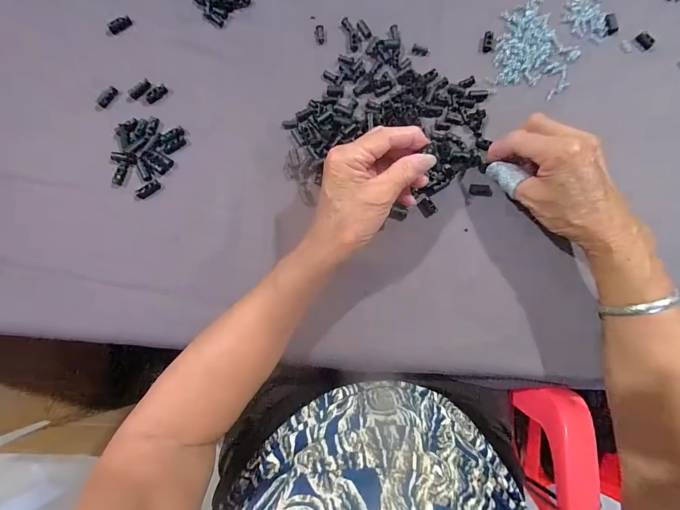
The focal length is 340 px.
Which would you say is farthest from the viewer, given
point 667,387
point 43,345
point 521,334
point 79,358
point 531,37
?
point 79,358

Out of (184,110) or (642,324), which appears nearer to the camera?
(642,324)

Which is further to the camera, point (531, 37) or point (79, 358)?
point (79, 358)

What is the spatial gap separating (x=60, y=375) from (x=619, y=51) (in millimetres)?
1020

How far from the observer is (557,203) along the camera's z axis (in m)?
0.29

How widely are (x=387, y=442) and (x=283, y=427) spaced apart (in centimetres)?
12.0

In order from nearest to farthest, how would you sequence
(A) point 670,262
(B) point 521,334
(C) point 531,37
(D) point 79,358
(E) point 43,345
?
(B) point 521,334
(C) point 531,37
(A) point 670,262
(E) point 43,345
(D) point 79,358

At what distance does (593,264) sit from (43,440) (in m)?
0.98

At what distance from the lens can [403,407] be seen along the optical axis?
0.34 metres

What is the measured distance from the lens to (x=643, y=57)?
0.37 metres

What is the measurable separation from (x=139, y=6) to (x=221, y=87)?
0.451 ft

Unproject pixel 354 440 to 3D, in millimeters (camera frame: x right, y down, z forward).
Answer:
(13, 167, 300)

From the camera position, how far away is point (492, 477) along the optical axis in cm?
30.6

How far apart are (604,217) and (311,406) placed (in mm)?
318

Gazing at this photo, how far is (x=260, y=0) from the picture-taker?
1.252 feet

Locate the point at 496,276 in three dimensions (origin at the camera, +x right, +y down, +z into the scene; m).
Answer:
(0.156, 0.022, 0.337)

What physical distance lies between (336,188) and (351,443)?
0.22 m

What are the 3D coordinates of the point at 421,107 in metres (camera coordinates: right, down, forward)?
(0.084, -0.151, 0.353)

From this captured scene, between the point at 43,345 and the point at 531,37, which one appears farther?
the point at 43,345

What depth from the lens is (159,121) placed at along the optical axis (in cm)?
36.5

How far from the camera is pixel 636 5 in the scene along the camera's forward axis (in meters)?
0.37

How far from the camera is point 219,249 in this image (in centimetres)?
36.1

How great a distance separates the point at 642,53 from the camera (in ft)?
1.21
